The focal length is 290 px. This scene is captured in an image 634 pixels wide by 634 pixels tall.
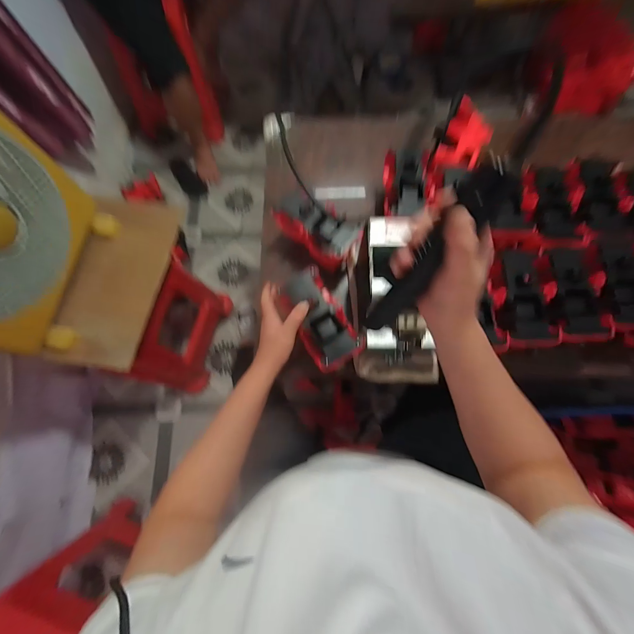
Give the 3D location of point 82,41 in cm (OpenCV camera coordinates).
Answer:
(-95.2, -111.9, 119.8)

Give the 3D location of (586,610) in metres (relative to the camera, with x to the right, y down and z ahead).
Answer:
(0.144, 0.157, 0.157)

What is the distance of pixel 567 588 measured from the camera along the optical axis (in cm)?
16.9

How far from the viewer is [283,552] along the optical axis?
0.710 ft

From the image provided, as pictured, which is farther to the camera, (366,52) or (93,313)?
(366,52)

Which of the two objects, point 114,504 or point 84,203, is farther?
point 114,504

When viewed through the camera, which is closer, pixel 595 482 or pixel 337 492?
pixel 337 492

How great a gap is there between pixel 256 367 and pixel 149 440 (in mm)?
993

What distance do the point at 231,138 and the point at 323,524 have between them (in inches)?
71.79

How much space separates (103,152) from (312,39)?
3.604 feet

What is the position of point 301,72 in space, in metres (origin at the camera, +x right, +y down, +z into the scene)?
(-0.079, -1.273, 1.533)

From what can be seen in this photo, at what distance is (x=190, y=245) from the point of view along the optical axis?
1.39 meters

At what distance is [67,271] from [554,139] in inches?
45.64

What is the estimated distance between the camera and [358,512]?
0.24 meters

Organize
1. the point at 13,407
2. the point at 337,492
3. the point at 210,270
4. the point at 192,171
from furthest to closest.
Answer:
the point at 192,171 > the point at 210,270 > the point at 13,407 > the point at 337,492

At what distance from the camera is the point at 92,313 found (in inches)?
27.36

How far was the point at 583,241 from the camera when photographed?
48.7 centimetres

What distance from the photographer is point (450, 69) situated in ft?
5.38

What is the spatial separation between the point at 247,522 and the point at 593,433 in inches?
46.61

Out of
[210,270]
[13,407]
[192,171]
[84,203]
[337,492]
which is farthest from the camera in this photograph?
[192,171]

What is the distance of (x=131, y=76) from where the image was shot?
1.28m

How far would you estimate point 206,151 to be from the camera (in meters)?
1.42

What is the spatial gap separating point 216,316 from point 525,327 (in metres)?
1.06
